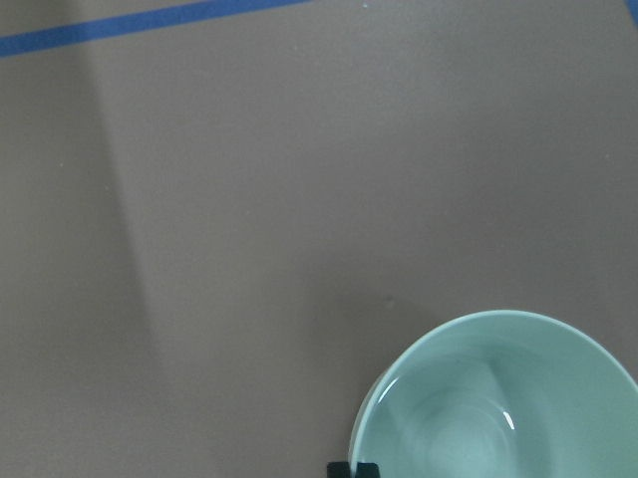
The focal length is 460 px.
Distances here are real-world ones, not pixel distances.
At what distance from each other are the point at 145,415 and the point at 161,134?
11.8 cm

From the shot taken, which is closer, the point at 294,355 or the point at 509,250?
the point at 294,355

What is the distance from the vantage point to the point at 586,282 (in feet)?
0.729

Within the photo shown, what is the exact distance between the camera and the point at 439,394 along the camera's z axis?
19.5 cm

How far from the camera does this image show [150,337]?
0.615 ft

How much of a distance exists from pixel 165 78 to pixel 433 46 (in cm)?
13.2

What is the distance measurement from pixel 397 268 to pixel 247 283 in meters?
0.067

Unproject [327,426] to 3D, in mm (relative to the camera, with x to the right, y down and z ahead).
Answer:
(3, 76, 191)

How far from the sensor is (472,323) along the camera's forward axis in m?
0.175

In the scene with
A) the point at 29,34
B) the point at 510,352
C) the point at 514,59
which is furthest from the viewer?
the point at 514,59

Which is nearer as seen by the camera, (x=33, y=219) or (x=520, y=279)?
(x=33, y=219)

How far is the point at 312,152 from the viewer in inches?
8.43

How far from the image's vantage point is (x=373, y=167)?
217 mm

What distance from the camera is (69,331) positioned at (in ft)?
0.602

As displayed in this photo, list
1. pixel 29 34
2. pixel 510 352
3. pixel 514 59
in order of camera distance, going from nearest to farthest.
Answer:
pixel 510 352 < pixel 29 34 < pixel 514 59

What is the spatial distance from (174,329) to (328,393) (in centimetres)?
6.9

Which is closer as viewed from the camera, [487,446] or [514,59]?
[487,446]

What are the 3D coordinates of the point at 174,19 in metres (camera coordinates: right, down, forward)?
(-0.068, -0.105, 0.218)

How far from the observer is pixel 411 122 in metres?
0.225

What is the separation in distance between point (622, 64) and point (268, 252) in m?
0.220

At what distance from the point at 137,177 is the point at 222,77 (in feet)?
0.201

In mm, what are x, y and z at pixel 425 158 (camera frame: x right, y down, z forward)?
(51, -40, 222)

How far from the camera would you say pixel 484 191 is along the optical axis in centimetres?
22.3
